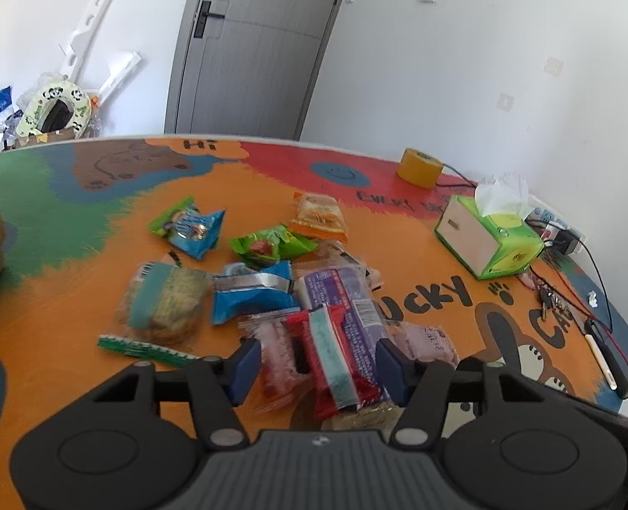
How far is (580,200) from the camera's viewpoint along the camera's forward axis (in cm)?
54.4

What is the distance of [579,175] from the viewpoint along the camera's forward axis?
540 mm

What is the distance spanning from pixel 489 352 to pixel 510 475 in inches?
9.20

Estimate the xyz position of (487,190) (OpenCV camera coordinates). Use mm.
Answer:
(205, -79, 330)

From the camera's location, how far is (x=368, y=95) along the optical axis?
4.254 ft

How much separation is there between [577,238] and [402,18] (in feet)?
3.698

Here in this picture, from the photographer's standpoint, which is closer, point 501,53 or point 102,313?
point 102,313

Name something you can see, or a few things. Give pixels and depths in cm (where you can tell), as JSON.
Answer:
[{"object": "orange biscuit packet", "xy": [321, 216], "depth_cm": 26.5}, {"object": "blue packet", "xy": [251, 292], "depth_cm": 19.2}, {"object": "red-wrapped bar", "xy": [338, 364], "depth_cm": 14.6}, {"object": "pinkish clear packet", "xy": [276, 360]}, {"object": "yellow tape roll", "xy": [420, 167], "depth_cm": 52.1}, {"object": "bench", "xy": [69, 292], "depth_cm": 17.2}]

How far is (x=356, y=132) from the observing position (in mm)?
1412

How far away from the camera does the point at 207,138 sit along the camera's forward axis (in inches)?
18.23

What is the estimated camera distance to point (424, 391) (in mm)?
77

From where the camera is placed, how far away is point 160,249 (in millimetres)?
234

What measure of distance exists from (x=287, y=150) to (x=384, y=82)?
0.965m

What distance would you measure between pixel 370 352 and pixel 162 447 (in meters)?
0.131

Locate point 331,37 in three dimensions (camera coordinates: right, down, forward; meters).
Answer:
(0.098, -1.309, 1.564)

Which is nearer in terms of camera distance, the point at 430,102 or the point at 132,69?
the point at 430,102

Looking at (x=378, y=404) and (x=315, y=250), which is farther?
(x=315, y=250)

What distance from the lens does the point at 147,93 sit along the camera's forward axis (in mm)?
1411
